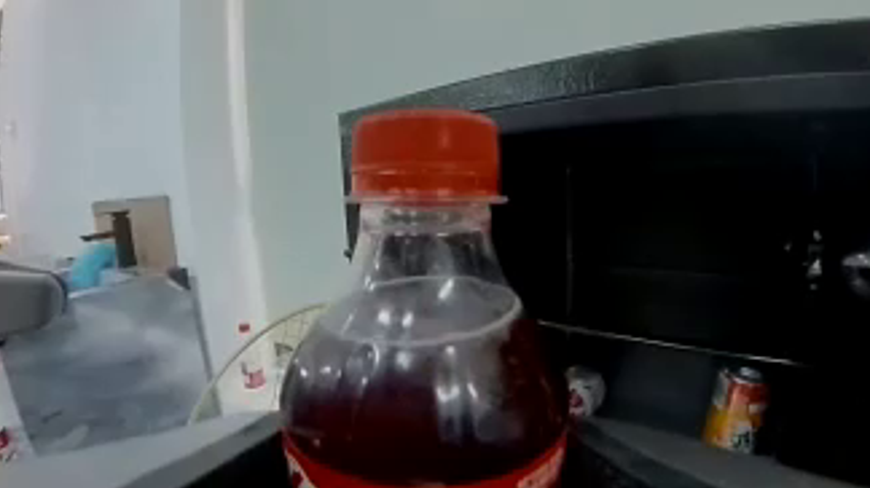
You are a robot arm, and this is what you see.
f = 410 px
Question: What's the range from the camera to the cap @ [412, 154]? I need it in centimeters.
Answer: 7 cm

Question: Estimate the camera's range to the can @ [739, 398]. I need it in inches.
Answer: 13 in

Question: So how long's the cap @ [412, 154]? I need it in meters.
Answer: 0.03 m

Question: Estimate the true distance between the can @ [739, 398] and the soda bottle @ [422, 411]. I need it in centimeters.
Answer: 45 cm

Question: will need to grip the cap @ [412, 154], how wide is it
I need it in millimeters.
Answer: 15 mm

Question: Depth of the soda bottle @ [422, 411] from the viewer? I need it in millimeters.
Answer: 61 mm

